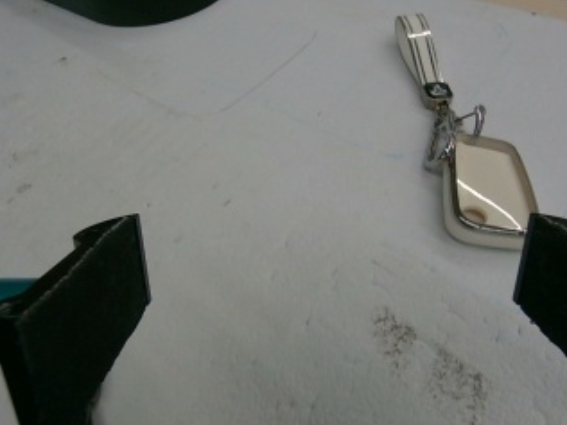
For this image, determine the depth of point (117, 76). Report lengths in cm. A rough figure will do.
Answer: 30 cm
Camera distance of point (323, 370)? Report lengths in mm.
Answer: 156 mm
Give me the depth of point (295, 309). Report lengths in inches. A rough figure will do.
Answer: 7 in
